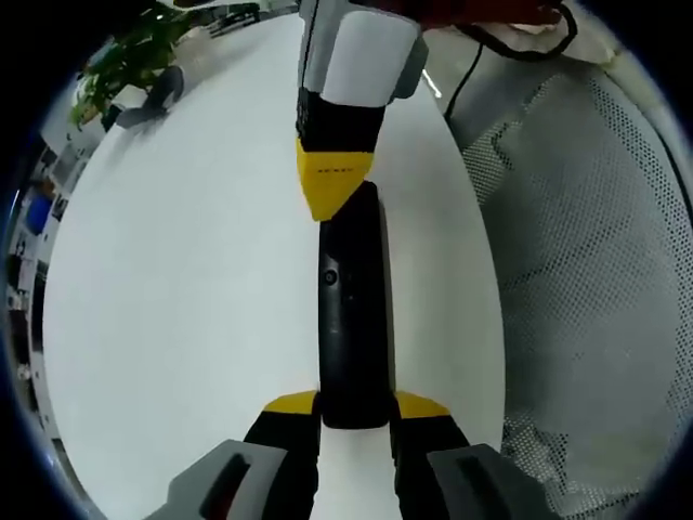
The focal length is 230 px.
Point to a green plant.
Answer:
(113, 60)

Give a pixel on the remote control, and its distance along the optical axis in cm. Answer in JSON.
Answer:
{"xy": [353, 313], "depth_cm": 12.6}

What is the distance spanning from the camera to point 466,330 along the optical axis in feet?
0.424

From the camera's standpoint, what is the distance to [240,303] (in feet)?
0.463

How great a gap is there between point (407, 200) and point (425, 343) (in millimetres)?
97

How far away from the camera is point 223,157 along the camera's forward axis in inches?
6.97

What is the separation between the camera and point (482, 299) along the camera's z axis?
0.134 metres

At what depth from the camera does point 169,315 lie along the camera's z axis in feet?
0.459

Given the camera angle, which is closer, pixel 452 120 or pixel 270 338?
pixel 270 338

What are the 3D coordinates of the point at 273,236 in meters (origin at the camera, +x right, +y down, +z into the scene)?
(-0.058, -0.028, 0.152)

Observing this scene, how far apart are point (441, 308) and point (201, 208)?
0.207 metres

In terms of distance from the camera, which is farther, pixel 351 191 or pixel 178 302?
pixel 178 302

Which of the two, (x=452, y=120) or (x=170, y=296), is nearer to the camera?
(x=170, y=296)

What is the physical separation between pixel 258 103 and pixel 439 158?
0.222m

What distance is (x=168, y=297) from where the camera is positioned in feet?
0.472

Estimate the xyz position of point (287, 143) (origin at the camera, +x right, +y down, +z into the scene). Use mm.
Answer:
(-62, -120, 175)

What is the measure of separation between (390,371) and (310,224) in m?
0.107

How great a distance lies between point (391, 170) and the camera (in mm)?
162

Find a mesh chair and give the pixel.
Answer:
(605, 272)

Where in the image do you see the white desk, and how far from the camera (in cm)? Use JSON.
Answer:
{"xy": [183, 272], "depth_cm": 14.9}

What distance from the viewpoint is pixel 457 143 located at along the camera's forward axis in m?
0.185
